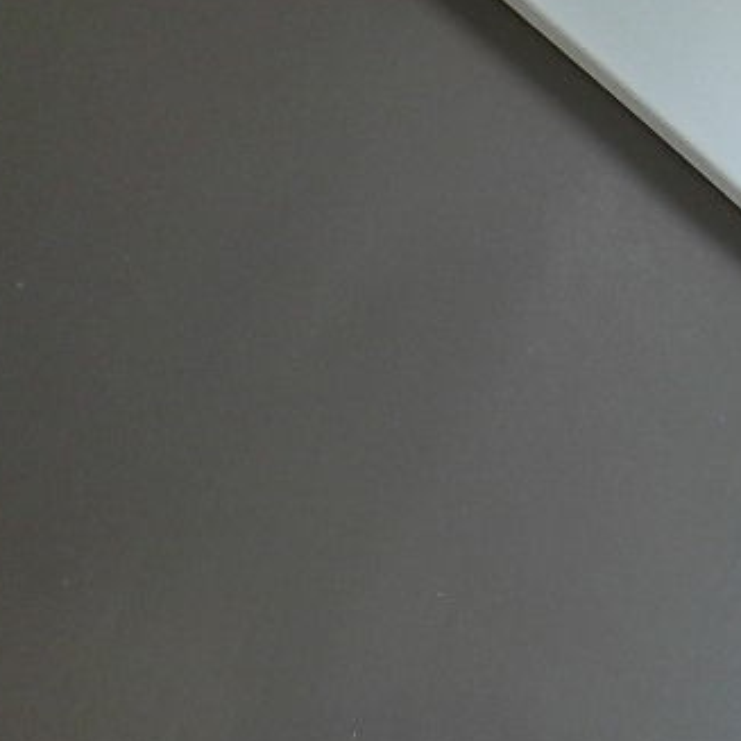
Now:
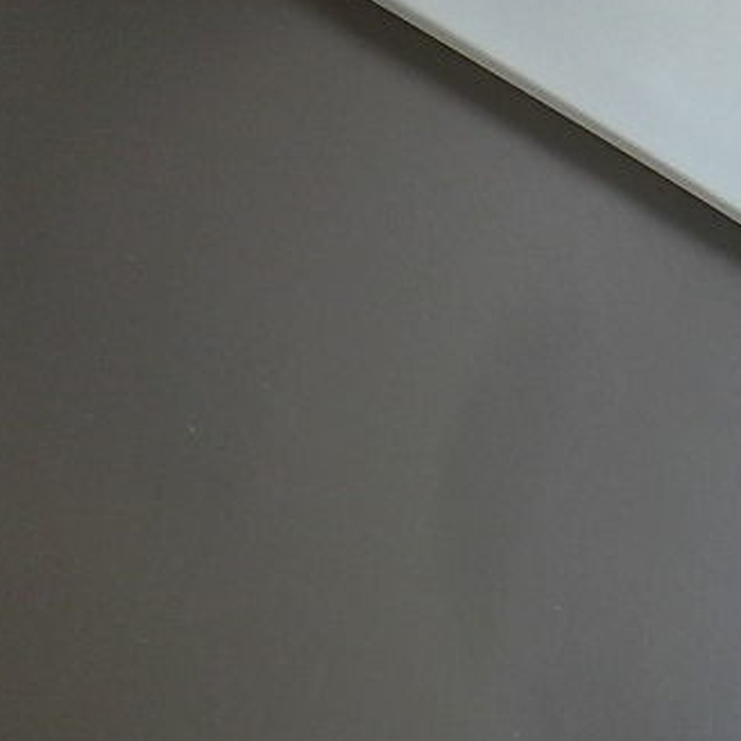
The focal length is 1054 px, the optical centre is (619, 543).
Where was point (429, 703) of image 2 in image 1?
[257, 677]
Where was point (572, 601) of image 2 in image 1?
[463, 592]
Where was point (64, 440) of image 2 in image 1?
out of view
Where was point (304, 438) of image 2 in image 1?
[167, 332]
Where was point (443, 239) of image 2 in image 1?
[387, 149]
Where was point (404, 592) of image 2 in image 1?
[254, 538]
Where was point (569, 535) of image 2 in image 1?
[475, 515]
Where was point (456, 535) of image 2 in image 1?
[334, 486]
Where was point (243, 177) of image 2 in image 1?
[158, 27]
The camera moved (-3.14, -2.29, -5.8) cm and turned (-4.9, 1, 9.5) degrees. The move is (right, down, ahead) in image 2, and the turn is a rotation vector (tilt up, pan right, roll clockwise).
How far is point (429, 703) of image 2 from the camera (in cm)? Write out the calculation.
In image 1: (257, 677)
Lens distortion: small
Without the rotation = (257, 677) rotated by (4.9, -1, -9.5) degrees = (260, 646)
Shift in x = 260 - 429 = -169 px
Pixels from centre = 260 - 619 = -359 px
Depth = (focal length * move right - pixels from centre * move ahead) / shift = (1054 * (-3.14) - (-359) * (-5.8)) / (-169) = (-3309.56 - 2082.2) / (-169) = -5391.76 / (-169) = 31.9 cm
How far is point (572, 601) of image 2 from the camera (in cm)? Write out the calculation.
In image 1: (463, 592)
Lens distortion: small
Without the rotation = (463, 592) rotated by (4.9, -1, -9.5) degrees = (447, 529)
Shift in x = 447 - 572 = -125 px
Pixels from centre = 447 - 619 = -172 px
Depth = (focal length * move right - pixels from centre * move ahead) / shift = (1054 * (-3.14) - (-172) * (-5.8)) / (-125) = (-3309.56 - 997.6) / (-125) = -4307.16 / (-125) = 34.5 cm
